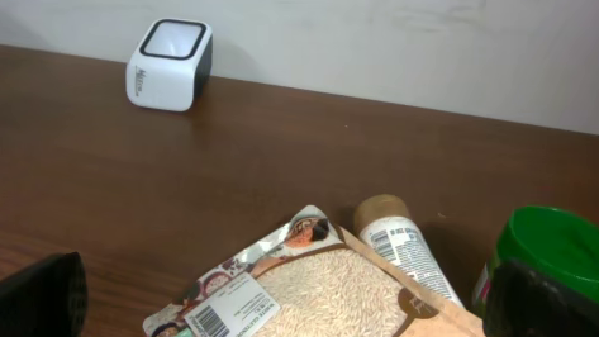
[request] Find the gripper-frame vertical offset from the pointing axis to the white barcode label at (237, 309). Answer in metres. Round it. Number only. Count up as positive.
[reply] -0.14
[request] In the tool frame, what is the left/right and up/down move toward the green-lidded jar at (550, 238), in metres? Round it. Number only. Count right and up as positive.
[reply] (0.17, -0.09)
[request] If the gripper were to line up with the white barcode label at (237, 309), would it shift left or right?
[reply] left
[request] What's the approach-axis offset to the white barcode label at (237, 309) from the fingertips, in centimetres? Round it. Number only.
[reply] 12
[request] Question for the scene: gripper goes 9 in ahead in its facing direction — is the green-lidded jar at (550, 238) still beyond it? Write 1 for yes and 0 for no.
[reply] 0
